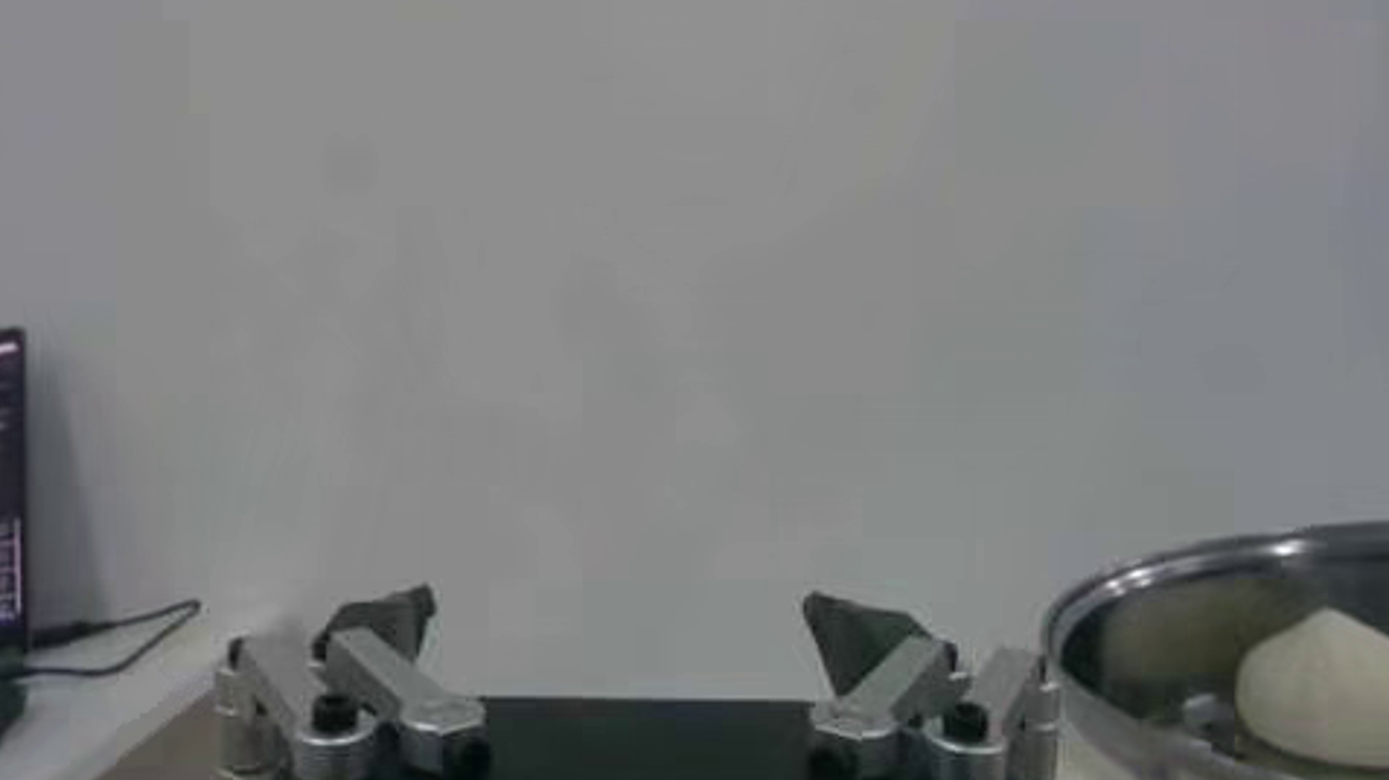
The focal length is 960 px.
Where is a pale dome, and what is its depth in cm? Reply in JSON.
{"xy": [1343, 691], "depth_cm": 39.9}
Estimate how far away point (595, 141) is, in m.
0.707
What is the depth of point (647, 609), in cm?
71.1
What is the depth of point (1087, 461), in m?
0.655
